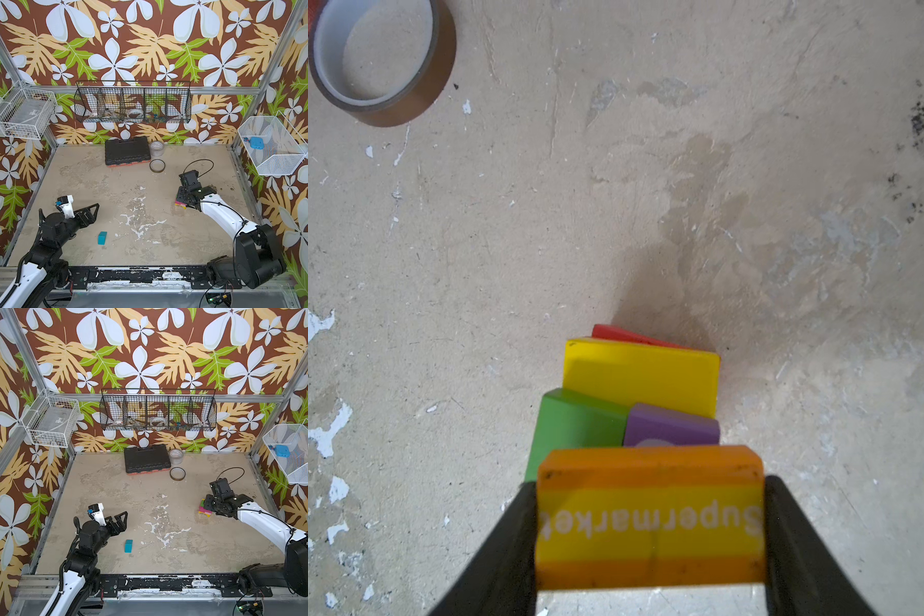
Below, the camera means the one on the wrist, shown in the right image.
In tool terms, how much left/right and up/down until the tool tip points at the green block at pixel (571, 426)?
Answer: 22 millimeters to the left and 1 millimeter up
What's the left-right separation from the fingertips to the orange block at pixel (648, 528)?
Answer: 2 millimeters to the right
How much must you move, and which ways, to put your fingers on the purple block at pixel (670, 426)?
Answer: 10 millimeters to the right, 6 millimeters up and 21 millimeters forward
